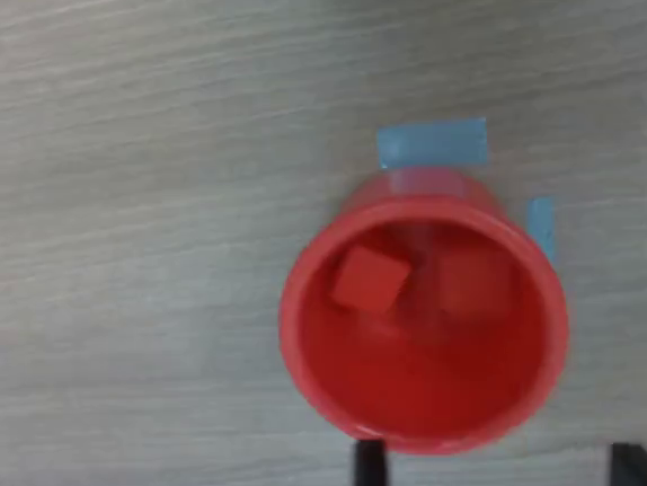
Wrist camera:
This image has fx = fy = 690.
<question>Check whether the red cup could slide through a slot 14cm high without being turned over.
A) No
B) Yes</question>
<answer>B</answer>
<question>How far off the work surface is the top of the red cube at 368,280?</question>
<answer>2.6cm</answer>
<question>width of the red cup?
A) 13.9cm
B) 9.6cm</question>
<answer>B</answer>
